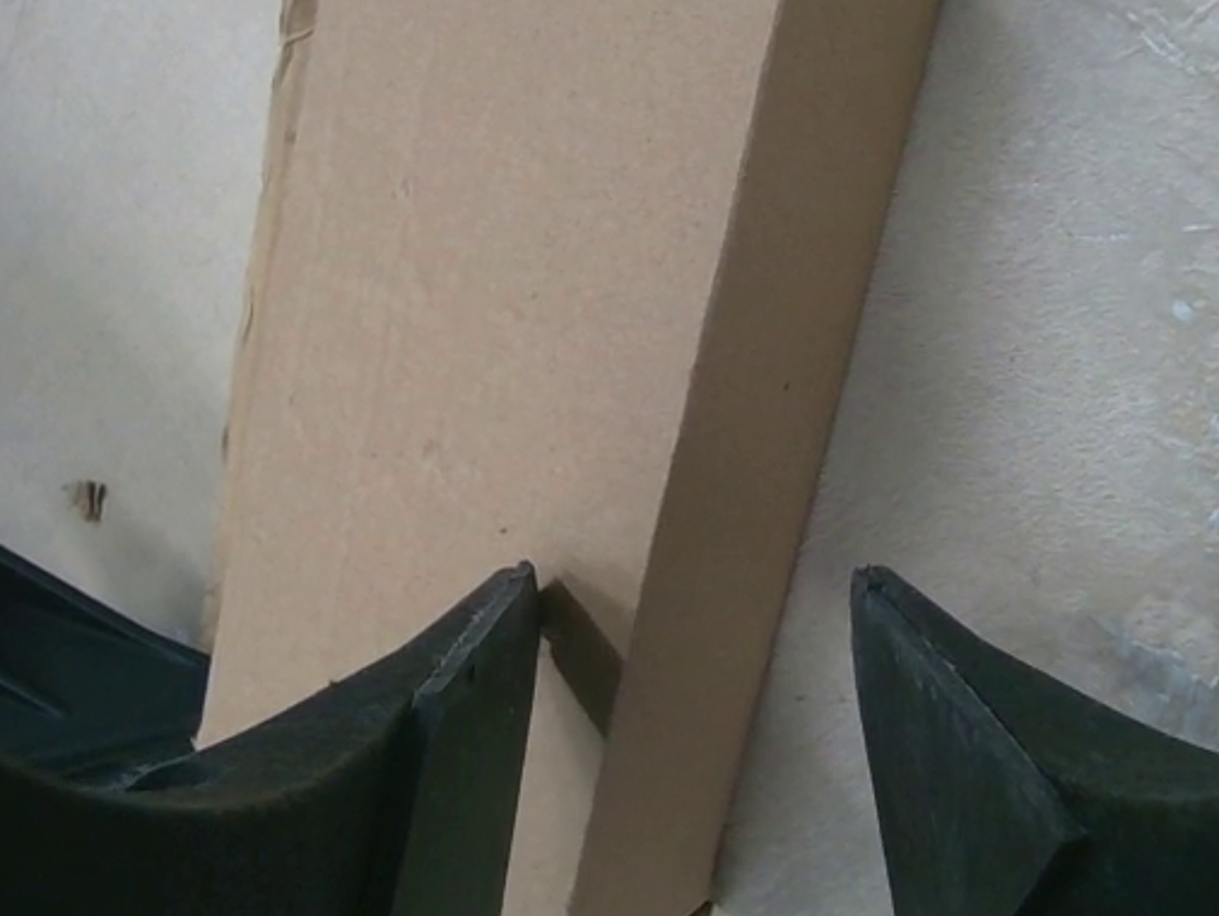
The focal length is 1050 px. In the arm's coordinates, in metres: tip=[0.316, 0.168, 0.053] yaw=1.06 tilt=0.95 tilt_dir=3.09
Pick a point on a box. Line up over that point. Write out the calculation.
Box: pixel (603, 73)
Going straight down, the gripper lands at: (697, 561)
Error right in the picture ≈ -0.009 m
Error up in the picture ≈ 0.068 m
Picture right, in the arm's axes = (cos(yaw), sin(yaw)) = (cos(1.06), sin(1.06)) = (0.489, 0.872)
Picture up, in the arm's axes = (-sin(yaw), cos(yaw)) = (-0.872, 0.489)
Move = error right × picture right + error up × picture up = -0.009 × (0.489, 0.872) + 0.068 × (-0.872, 0.489) = (-0.064, 0.025) m
Goal = tip + move = (0.316, 0.168) + (-0.064, 0.025) = (0.252, 0.193) m
Length of the move = √((-0.064)² + 0.025²) = 0.069 m
Already lined up (within 0.02 m)? 0.069 ≥ 0.02, so no
